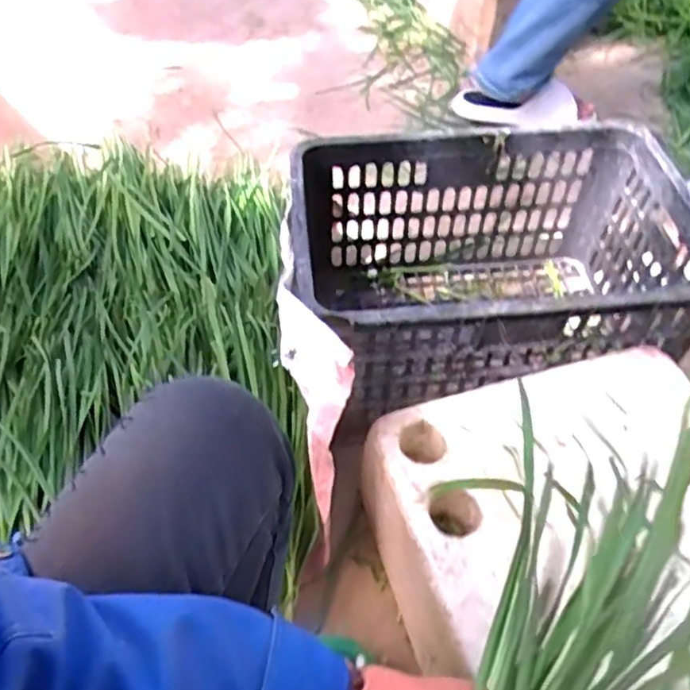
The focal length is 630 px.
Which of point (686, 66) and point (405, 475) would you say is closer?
point (405, 475)

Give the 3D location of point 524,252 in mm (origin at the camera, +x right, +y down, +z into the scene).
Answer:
(297, -153, 1061)

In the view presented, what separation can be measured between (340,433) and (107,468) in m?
0.447

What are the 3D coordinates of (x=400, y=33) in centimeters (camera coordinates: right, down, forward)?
(13.5, -76.2, 155.3)

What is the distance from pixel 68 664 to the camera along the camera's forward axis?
11.39 inches

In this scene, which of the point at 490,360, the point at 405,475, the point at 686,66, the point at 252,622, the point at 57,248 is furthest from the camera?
the point at 686,66

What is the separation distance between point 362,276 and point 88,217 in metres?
0.428

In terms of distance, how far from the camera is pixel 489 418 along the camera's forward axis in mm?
681

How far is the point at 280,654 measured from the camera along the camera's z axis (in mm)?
374

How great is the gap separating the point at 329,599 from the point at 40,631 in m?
0.501

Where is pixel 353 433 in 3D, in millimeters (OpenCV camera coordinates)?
(11, 117, 830)

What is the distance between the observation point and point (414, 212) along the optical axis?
0.968 meters

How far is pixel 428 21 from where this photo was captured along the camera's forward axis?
1592 millimetres

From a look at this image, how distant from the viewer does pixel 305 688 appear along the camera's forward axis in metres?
0.362

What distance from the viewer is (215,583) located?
0.386m

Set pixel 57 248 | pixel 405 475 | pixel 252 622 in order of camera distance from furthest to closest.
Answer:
pixel 57 248, pixel 405 475, pixel 252 622

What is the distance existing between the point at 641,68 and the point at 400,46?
55.4 cm

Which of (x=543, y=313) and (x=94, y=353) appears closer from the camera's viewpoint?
(x=543, y=313)

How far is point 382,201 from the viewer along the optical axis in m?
0.942

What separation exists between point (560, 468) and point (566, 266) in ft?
1.692

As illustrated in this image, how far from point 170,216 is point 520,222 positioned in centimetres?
54.0

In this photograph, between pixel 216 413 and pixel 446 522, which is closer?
pixel 216 413

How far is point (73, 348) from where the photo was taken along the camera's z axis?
78.8 centimetres
